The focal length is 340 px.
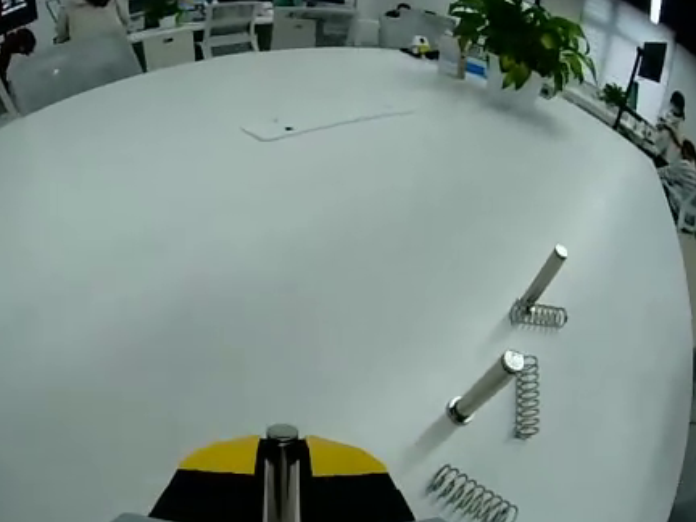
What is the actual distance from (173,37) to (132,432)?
2.885 metres

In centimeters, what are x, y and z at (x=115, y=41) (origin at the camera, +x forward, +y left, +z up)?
(74.7, 71.0, 75.1)

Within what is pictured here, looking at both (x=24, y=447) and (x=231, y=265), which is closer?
(x=24, y=447)

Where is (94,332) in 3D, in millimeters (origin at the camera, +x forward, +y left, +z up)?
(169, 160, -44)

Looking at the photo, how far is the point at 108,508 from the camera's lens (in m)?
0.101

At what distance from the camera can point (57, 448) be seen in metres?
0.111

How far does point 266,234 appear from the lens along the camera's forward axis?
10.19 inches

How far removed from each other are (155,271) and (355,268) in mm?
145

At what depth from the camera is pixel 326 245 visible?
0.849 feet

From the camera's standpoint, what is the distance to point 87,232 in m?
0.232

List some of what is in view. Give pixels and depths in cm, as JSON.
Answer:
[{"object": "held pin", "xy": [282, 493], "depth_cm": 10.3}]

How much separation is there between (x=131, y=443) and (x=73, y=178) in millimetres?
332

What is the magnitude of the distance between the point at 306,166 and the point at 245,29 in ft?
9.326

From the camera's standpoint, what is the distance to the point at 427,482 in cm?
14.4

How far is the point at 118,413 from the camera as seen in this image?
0.454 ft

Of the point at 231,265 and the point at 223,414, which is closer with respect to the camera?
the point at 223,414

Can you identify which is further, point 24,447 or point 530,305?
point 530,305

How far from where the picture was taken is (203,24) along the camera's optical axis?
6.952 feet
